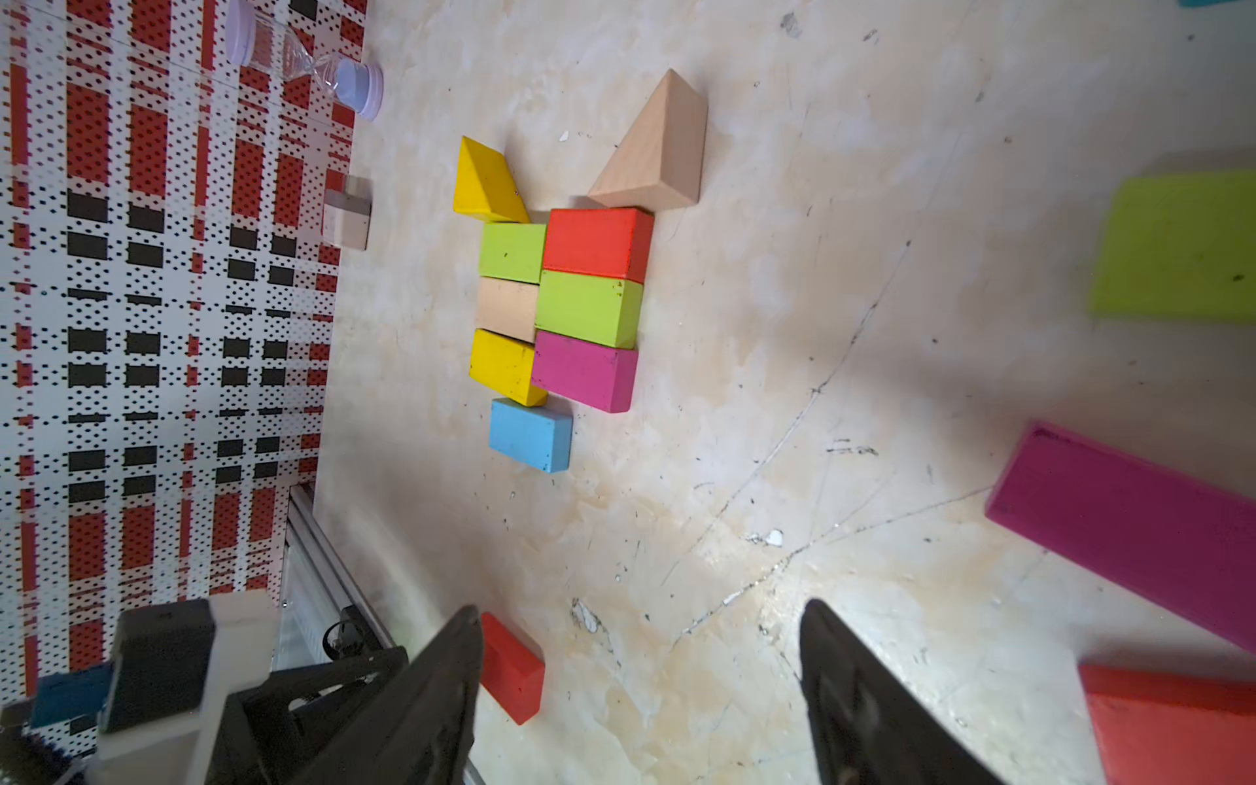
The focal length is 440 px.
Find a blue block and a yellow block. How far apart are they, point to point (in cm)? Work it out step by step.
Blue block: pixel (530, 432), depth ~ 24.5 cm
Yellow block: pixel (504, 355), depth ~ 25.9 cm
Difference in the image plane ~ 4.5 cm
Depth difference = 25.9 - 24.5 = 1.4 cm
Total distance = sqrt(difference in the image plane**2 + depth difference**2) = sqrt(4.5**2 + 1.4**2) = 4.7 cm
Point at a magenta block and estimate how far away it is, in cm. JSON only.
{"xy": [1149, 527], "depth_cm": 10.3}
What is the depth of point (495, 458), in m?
0.29
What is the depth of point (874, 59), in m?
0.15
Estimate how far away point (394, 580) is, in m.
0.38
